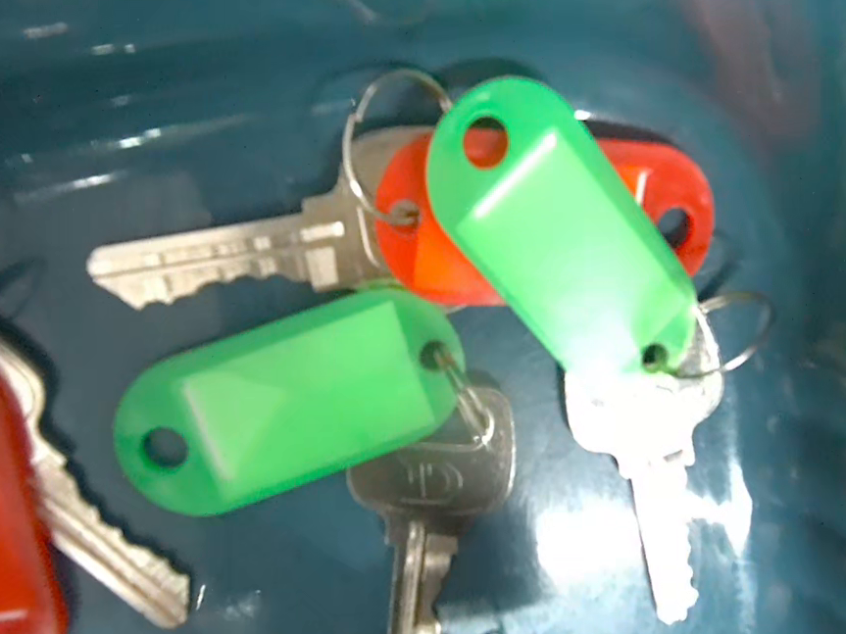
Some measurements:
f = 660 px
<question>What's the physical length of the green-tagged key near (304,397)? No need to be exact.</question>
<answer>5 centimetres</answer>
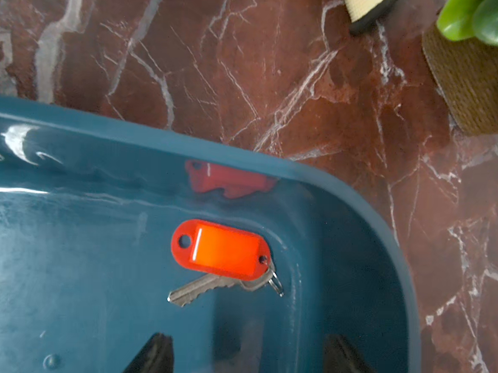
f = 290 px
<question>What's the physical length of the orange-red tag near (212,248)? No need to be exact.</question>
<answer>5 centimetres</answer>
